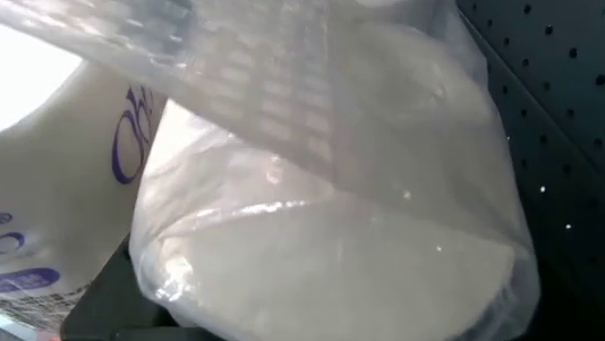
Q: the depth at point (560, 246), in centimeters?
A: About 22.9 centimeters
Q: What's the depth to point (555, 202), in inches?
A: About 9.2 inches
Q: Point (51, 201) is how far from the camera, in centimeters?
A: About 8.7 centimeters
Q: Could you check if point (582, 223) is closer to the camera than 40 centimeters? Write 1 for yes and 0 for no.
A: 1
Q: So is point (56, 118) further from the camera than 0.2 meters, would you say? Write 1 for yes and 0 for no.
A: 0
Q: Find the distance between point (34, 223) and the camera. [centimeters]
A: About 8.8 centimeters
